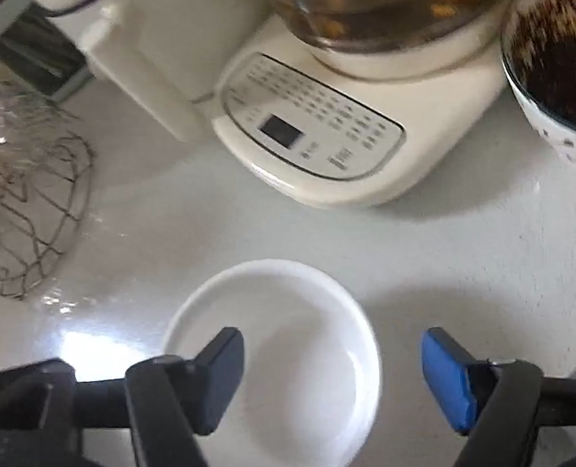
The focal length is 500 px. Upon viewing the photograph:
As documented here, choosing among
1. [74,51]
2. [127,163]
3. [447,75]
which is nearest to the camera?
[447,75]

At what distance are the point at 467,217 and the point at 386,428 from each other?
4.85 inches

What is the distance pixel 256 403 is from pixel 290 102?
183mm

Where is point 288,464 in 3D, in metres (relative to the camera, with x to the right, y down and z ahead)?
(-0.001, 0.126, 0.250)

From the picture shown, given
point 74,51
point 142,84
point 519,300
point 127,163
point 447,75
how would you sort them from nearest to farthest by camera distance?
point 519,300, point 447,75, point 142,84, point 127,163, point 74,51

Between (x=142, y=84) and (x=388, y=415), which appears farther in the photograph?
(x=142, y=84)

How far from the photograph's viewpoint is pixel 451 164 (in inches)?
11.01

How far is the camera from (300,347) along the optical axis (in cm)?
26.7

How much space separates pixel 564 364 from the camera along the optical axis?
0.212 metres

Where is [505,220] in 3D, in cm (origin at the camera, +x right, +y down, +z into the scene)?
(11.8, -0.7, 25.4)

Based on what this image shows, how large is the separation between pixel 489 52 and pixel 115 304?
302 millimetres

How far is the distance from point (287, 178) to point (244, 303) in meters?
0.074

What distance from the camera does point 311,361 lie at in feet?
0.865

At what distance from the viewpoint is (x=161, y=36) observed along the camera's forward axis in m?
0.315

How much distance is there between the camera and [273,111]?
30.6 centimetres

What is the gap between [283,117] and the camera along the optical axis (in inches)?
11.84

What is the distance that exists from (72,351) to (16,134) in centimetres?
17.6

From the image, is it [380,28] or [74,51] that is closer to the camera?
[380,28]

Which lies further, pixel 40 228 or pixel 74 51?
pixel 74 51

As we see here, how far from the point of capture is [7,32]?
1.335ft

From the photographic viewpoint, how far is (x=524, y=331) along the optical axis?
0.746ft

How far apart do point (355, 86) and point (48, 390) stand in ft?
0.827

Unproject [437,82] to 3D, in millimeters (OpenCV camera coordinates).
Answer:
(84, -86, 264)
